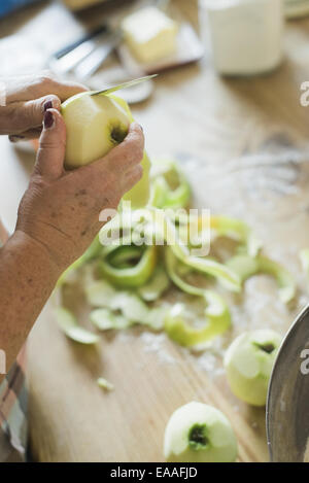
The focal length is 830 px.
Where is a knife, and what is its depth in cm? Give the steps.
Location: (123, 85)
Endpoints: (90, 95), (157, 75)
Apparent size = sqrt((157 - 90)^2 + (95 - 75)^2) = 70 px
Physical size: about 6.5 cm
Depth = focal length * physical size / apparent size = 830 * 6.5 / 70 = 77.1 cm
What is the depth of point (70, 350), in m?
1.096
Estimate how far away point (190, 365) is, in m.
1.047
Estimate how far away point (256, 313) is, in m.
1.081
